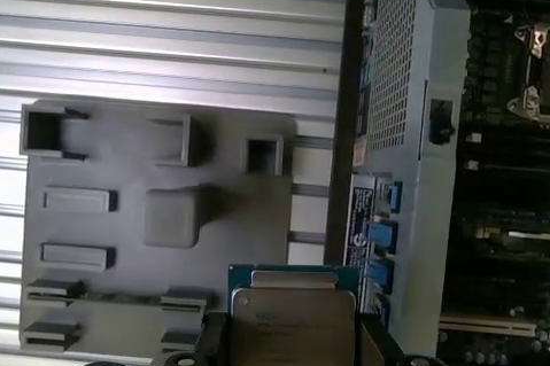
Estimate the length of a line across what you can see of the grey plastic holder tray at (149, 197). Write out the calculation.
Actual size: about 21.7 cm
Opposite edges: (25, 224), (287, 238)
Size in pixels = sqrt((287 - 25)^2 + (238 - 224)^2) = 262 px
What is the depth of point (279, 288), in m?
0.157
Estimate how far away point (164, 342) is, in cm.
35.5
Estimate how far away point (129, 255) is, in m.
0.375
